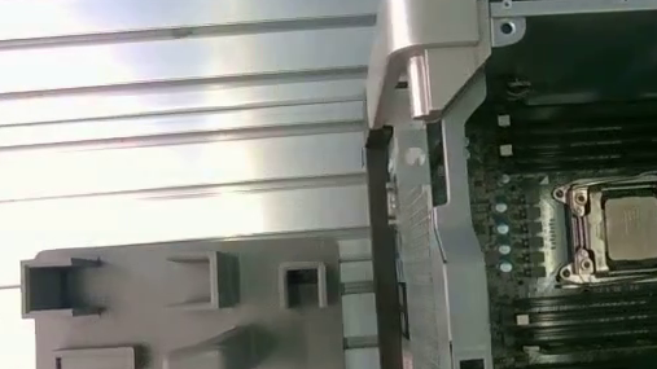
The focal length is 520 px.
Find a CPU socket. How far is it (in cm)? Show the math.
Position in the image: (629, 222)
Edges: (623, 177), (631, 280)
Size in the image = √((631 - 623)² + (280 - 177)²) = 103 px
True size ≈ 7.3 cm
Depth = focal length × true size / size in the image = 520 × 7.3 / 103 = 36.9 cm
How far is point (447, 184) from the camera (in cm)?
22.2
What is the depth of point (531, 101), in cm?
36.0
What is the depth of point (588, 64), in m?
0.295
